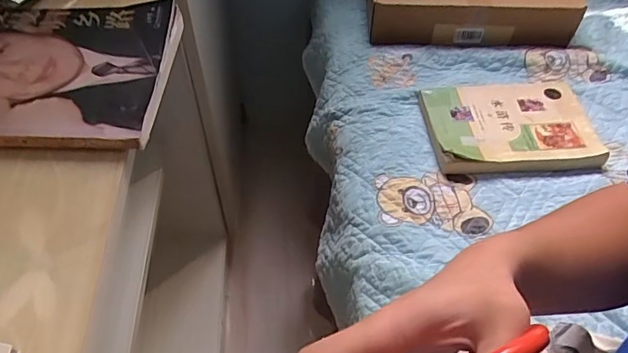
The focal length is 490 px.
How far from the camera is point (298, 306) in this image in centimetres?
115.6

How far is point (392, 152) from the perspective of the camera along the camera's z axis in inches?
28.00

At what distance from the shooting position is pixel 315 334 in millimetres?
1162

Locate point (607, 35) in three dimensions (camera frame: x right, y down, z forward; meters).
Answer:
(0.537, -0.257, 0.888)

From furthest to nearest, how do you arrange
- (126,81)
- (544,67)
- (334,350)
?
(544,67) > (126,81) > (334,350)

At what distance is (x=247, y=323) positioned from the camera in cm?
112.4

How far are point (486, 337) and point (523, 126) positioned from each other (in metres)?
0.573

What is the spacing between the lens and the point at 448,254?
1.998 feet

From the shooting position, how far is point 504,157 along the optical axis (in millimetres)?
684

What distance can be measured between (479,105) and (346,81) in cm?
21.8

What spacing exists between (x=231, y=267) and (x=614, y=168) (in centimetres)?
77.0

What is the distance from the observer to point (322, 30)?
3.097 ft

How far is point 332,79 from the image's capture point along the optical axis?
0.844 m

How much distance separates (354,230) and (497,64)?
415mm

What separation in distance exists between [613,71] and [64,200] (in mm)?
850

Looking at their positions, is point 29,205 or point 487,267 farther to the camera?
point 29,205

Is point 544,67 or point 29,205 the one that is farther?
point 544,67

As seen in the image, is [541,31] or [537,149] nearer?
[537,149]

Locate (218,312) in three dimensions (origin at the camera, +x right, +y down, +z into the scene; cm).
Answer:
(-21.4, 30.5, 110.2)

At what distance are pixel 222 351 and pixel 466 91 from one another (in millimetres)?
763

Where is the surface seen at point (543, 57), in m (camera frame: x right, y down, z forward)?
(0.393, -0.204, 0.834)

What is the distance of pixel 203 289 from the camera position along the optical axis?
1.082 metres

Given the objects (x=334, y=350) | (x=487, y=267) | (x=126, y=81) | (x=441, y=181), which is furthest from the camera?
(x=441, y=181)
